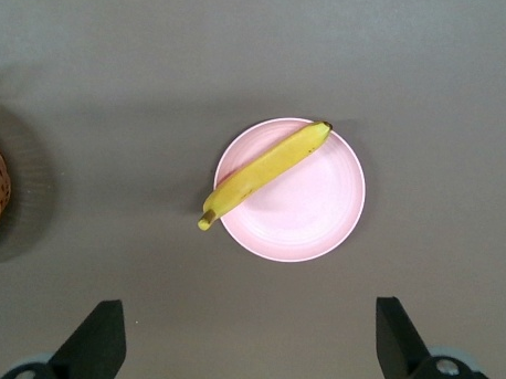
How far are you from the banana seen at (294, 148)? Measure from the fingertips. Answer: 0.358 meters.
